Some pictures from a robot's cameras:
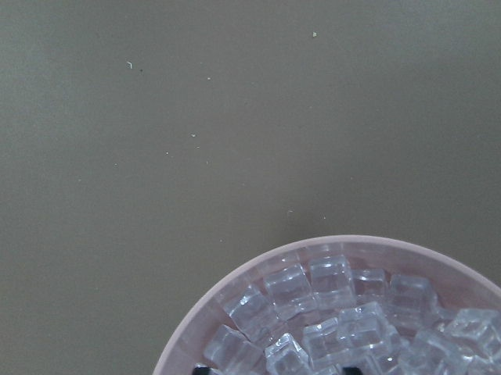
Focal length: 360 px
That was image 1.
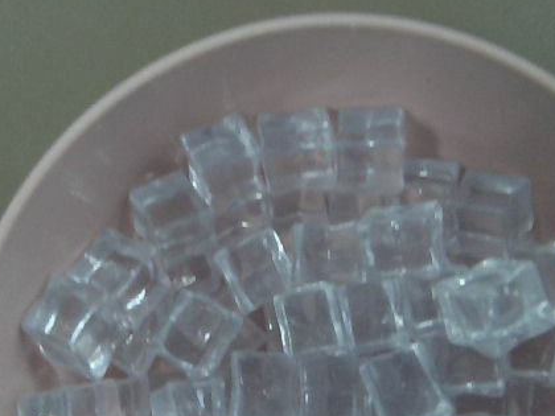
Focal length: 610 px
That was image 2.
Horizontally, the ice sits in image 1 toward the right.
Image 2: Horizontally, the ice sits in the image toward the right.
